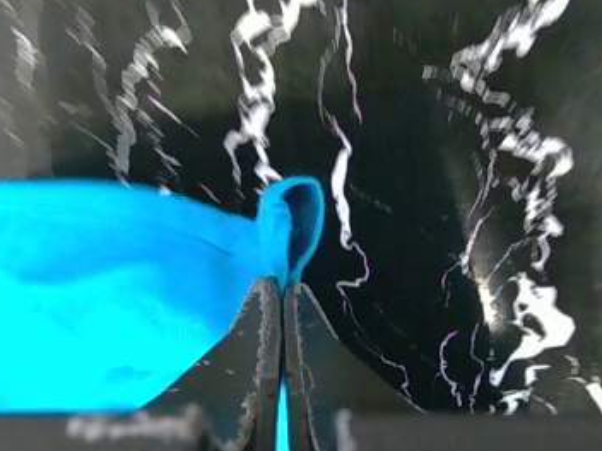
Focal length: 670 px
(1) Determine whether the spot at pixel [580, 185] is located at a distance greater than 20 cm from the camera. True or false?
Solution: true
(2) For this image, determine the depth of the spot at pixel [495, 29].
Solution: approx. 29.2 cm
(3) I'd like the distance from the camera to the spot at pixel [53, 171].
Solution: approx. 36.5 cm
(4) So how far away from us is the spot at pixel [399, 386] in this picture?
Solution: approx. 34.7 cm
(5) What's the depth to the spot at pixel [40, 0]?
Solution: approx. 34.3 cm
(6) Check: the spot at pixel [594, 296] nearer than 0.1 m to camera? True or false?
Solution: false
